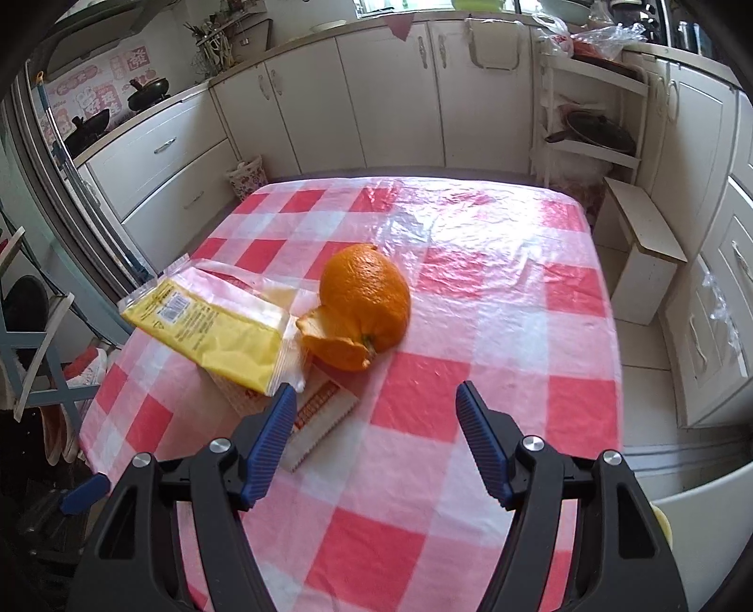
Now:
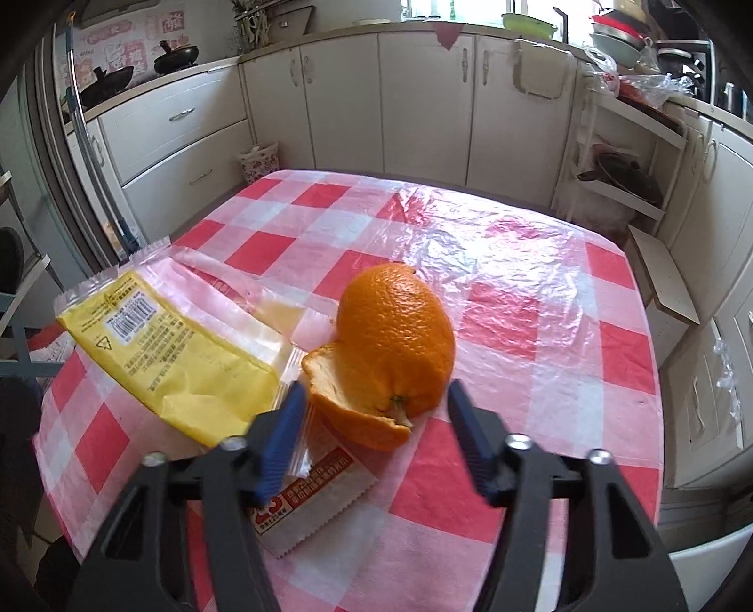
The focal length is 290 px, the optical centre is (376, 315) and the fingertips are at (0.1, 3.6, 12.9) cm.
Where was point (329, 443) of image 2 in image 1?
[322, 378]
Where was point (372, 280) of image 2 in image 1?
[340, 258]
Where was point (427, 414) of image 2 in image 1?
[393, 349]
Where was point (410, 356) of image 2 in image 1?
[369, 304]
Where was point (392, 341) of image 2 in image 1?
[356, 296]
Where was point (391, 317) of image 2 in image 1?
[353, 280]
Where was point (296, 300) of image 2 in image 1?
[290, 284]
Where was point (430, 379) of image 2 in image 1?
[389, 320]
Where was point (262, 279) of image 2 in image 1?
[264, 274]
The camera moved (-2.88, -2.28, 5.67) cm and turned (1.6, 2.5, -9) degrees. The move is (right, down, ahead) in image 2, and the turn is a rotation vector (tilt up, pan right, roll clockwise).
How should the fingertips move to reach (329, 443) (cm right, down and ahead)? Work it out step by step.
In image 1: (322, 378)
Lens distortion: too large to triangulate
Depth by eye ≈ 13.7 cm
Right of the camera ≈ -2.4 cm
Down from the camera ≈ 6.6 cm
From the fingertips = (right, down, depth) - fingertips = (-2.4, 6.6, 13.7) - (0.1, 3.6, 12.9) = (-2.5, 3.0, 0.8) cm
If I closed now, would that point be between the fingertips? no
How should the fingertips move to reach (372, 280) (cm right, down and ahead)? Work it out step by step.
In image 1: (340, 258)
Lens distortion: small
Corrected for the turn = (340, 258) rotated by (-1.6, -2.5, 9) degrees = (336, 260)
Disparity in x = 336 - 372 = -36 px
Pixels from centre = 336 - 376 = -40 px
Depth = (focal length · move right - pixels from centre · move ahead) / disparity = (290 · (-2.88) - (-40) · 5.67) / (-36) = (-835.2 - (-226.8)) / (-36) = -608.4 / (-36) = 16.9 cm
Right of the camera = (x - centre x) · depth / focal length = (372 - 376) · 16.9 / 290 = -0.2 cm
Down from the camera = (y - centre y) · depth / focal length = (280 - 315) · 16.9 / 290 = -2.0 cm
From the fingertips = (right, down, depth) - fingertips = (-0.2, -2.0, 16.9) - (0.1, 3.6, 12.9) = (-0.3, -5.6, 4.0) cm
If I closed now, would that point be between the fingertips? no
